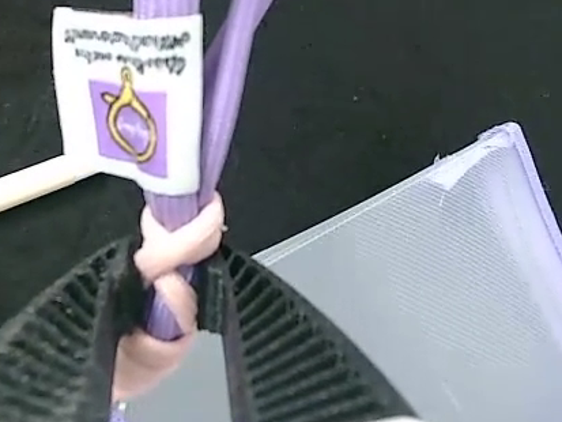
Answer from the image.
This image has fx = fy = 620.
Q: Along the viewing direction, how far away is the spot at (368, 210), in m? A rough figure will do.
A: About 0.27 m from the camera.
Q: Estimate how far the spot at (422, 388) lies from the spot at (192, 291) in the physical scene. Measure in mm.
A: Close to 146 mm.
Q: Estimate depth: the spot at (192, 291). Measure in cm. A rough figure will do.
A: Depth: 12 cm.
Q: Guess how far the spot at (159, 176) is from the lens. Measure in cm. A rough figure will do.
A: That's 10 cm.
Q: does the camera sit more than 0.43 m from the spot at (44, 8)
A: No
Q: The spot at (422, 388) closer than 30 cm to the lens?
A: Yes
